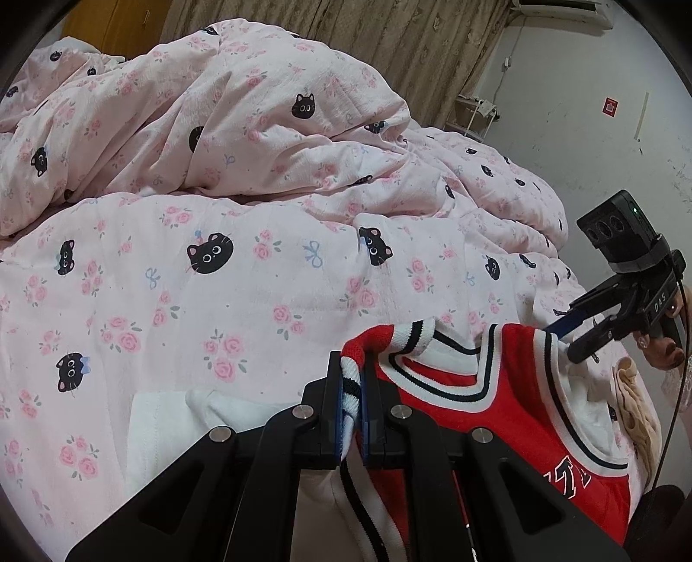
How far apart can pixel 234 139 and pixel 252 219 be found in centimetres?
8.1

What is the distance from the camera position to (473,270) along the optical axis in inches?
9.75

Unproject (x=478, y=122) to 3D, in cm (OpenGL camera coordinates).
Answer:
(95.4, 122.8, -145.9)

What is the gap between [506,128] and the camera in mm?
1346

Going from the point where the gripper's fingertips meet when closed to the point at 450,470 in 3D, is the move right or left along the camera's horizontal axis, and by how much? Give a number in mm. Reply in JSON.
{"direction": "right", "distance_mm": 27}

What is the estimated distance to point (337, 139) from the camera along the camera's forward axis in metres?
0.260

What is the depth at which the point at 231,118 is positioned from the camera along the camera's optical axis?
0.174m

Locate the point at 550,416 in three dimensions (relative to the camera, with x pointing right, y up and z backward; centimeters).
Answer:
(14.6, -8.9, -13.3)

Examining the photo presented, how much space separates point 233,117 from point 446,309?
24.4 cm

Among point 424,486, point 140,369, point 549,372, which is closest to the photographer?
point 424,486

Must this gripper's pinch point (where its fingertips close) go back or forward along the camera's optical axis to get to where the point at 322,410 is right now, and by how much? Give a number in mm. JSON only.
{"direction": "back", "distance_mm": 49}

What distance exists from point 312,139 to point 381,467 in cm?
25.4

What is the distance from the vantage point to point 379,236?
0.683ft

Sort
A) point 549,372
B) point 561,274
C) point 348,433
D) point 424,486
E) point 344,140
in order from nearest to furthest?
point 424,486 < point 348,433 < point 549,372 < point 344,140 < point 561,274

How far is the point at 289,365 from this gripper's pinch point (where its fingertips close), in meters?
0.039

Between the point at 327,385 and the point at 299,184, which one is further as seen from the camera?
the point at 299,184

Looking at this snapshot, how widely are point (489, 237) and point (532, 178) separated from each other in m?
0.422

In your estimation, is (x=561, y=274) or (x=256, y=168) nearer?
(x=256, y=168)

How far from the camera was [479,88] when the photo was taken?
1.440 metres

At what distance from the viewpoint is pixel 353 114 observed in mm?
254

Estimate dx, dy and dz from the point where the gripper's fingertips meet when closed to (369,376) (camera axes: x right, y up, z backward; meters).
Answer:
(0.009, 0.002, 0.032)

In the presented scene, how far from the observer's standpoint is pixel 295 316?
0.543ft

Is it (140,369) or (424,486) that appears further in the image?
(140,369)

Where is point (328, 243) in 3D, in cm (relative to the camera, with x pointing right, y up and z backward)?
(-1.3, 3.5, -18.7)

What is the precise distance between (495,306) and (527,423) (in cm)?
13.3

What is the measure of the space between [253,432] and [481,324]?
211mm

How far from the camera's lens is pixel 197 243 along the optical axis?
0.157 m
